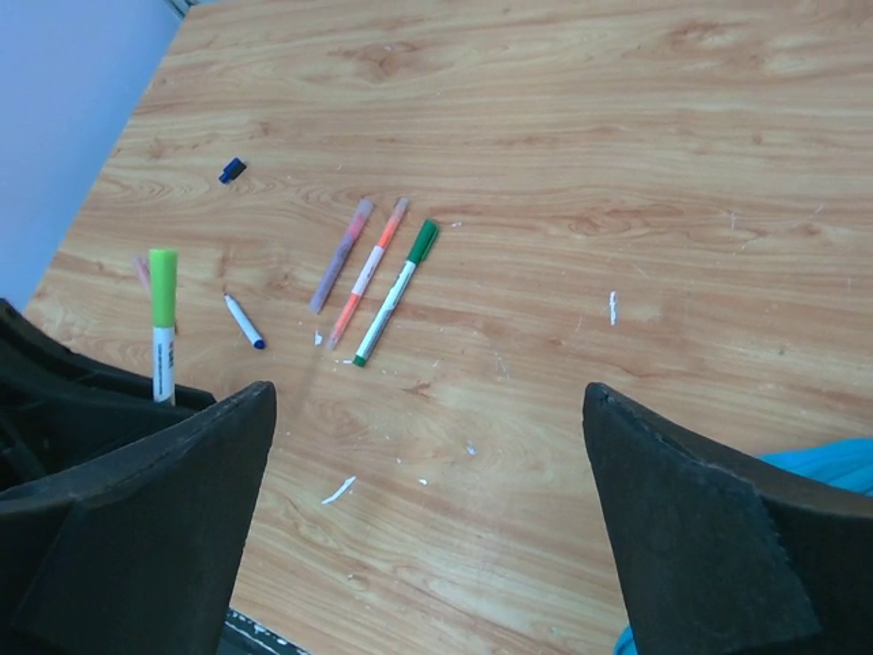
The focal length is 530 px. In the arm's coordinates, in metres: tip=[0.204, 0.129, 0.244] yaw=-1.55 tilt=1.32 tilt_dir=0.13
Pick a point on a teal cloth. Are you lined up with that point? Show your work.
Teal cloth: pixel (840, 464)
Spot straight below the gripper: (556, 493)
Gap right in the picture ≈ 0.153 m
Gap up in the picture ≈ 0.004 m
Picture right, in the arm's axes = (cos(yaw), sin(yaw)) = (cos(-1.55), sin(-1.55)) = (0.021, -1.000)
Picture up, in the arm's axes = (-sin(yaw), cos(yaw)) = (1.000, 0.021)
Move = gap right × picture right + gap up × picture up = 0.153 × (0.021, -1.000) + 0.004 × (1.000, 0.021) = (0.007, -0.153) m
New position = tip + move = (0.204, 0.129) + (0.007, -0.153) = (0.211, -0.024) m
Length of the move = √(0.007² + (-0.153)²) = 0.153 m
Lined up (within 0.02 m)? 0.153 ≥ 0.02, so no
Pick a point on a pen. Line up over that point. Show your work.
Pen: pixel (428, 231)
Spot straight below the gripper: (556, 493)
Gap right in the picture ≈ -0.088 m
Gap up in the picture ≈ 0.222 m
Picture right, in the arm's axes = (cos(yaw), sin(yaw)) = (cos(-1.55), sin(-1.55)) = (0.021, -1.000)
Picture up, in the arm's axes = (-sin(yaw), cos(yaw)) = (1.000, 0.021)
Move = gap right × picture right + gap up × picture up = -0.088 × (0.021, -1.000) + 0.222 × (1.000, 0.021) = (0.220, 0.093) m
New position = tip + move = (0.204, 0.129) + (0.220, 0.093) = (0.424, 0.222) m
Length of the move = √(0.220² + 0.093²) = 0.239 m
Already lined up (within 0.02 m)? 0.239 ≥ 0.02, so no
